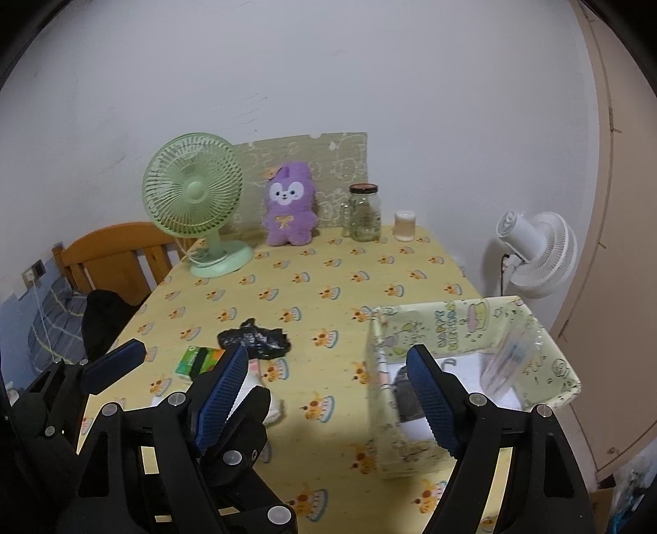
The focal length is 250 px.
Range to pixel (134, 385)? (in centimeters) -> Roughly 28.0cm from the viewpoint.
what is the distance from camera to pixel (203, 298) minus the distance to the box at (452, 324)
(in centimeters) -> That's about 21.0cm.
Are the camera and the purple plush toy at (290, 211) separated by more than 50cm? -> yes
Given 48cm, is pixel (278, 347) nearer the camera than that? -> yes
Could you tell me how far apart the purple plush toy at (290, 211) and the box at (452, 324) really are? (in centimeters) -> ~47.2cm
